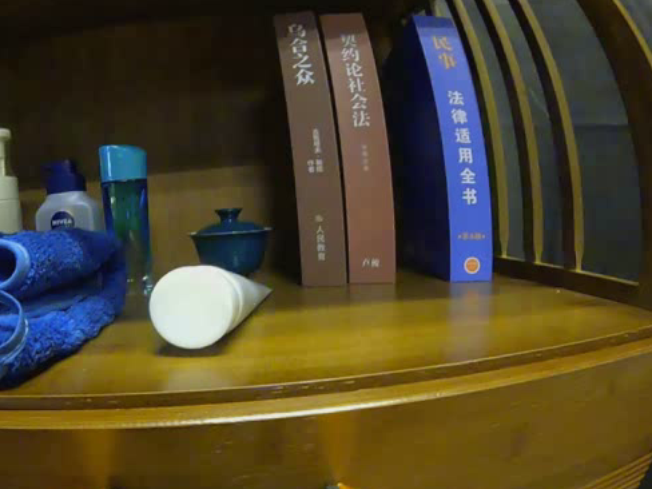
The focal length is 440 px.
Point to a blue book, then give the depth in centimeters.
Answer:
(452, 151), 33.8 centimeters

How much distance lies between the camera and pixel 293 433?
121 millimetres

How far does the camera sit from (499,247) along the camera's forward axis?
0.390 metres

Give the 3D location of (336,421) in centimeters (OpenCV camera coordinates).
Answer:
(0.5, 6.1, 12.5)

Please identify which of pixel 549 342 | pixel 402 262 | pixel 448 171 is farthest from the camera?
pixel 402 262

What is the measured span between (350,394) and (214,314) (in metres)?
0.067

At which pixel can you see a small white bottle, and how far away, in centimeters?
(66,201), 32.9 centimeters

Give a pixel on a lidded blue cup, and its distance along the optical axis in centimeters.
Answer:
(233, 241), 35.3 centimeters

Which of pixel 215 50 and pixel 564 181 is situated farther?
pixel 215 50

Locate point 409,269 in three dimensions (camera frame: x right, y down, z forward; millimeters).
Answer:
(80, 24, 413)

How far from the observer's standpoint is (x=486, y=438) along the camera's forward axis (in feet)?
0.458

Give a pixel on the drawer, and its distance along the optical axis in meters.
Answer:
[211,465], 0.115 meters

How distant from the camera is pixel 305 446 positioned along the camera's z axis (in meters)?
0.122

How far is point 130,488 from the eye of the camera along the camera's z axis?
4.24 inches

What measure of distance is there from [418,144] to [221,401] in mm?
320

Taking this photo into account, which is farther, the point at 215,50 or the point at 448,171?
the point at 215,50

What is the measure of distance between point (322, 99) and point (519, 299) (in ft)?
0.724

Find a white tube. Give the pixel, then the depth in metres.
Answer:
(205, 305), 0.168 metres

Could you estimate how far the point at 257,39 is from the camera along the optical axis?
1.575 ft

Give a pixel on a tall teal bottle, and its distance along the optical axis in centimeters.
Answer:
(124, 205), 32.4 centimeters

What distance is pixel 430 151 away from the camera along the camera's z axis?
0.359 meters

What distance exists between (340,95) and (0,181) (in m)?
0.297

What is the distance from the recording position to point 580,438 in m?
0.154
